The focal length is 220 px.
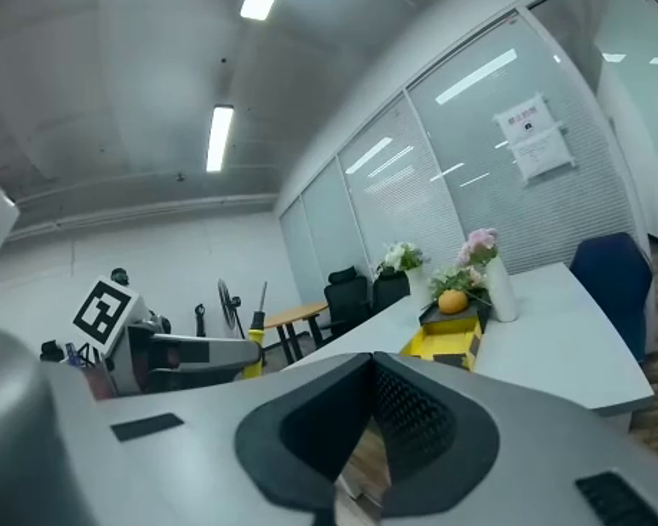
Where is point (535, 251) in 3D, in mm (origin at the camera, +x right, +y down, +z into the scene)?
(1259, -51, 962)

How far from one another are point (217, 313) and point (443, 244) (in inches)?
146.07

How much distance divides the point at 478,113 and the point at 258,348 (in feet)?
5.654

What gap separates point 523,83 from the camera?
2.362 feet

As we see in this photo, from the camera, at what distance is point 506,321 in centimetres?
51.1

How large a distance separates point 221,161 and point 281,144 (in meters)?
1.179

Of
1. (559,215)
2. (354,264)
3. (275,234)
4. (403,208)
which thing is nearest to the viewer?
(559,215)

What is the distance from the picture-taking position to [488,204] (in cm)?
115.9

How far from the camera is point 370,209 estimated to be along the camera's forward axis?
84.15 inches

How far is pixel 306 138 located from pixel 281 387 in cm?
345.9

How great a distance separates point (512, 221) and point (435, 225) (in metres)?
0.596

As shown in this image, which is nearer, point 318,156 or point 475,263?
point 475,263

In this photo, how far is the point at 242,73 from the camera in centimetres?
212.2

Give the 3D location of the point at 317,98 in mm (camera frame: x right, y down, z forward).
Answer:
(-245, -2248, 2539)

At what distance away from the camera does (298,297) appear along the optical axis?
4294mm

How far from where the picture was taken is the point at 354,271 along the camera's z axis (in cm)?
247.3

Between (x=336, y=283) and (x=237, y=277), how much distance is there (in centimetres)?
228.3

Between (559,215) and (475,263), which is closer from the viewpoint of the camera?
(475,263)

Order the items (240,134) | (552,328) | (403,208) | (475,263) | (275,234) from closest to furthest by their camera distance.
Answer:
1. (552,328)
2. (475,263)
3. (403,208)
4. (240,134)
5. (275,234)

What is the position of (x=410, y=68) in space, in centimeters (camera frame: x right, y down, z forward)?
(62.7, -168.2, 135.0)

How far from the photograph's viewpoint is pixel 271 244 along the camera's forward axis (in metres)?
4.326

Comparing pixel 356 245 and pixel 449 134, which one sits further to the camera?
pixel 356 245

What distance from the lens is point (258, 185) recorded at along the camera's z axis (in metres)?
4.271
